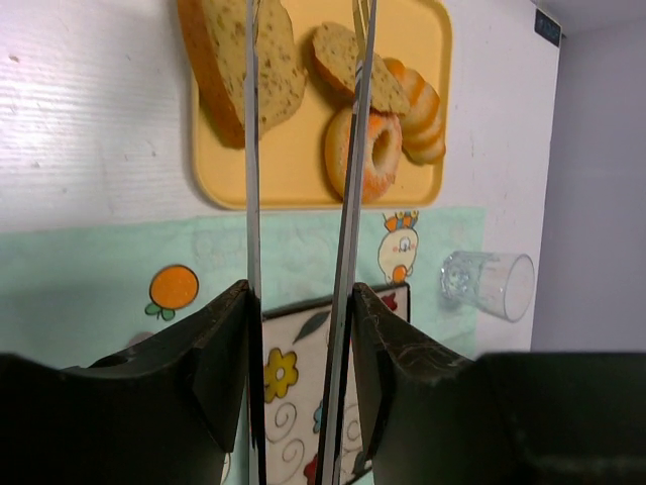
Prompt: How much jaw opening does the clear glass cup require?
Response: 71 millimeters

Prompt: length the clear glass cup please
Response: 114 millimeters

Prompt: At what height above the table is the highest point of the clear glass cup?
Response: 85 millimeters

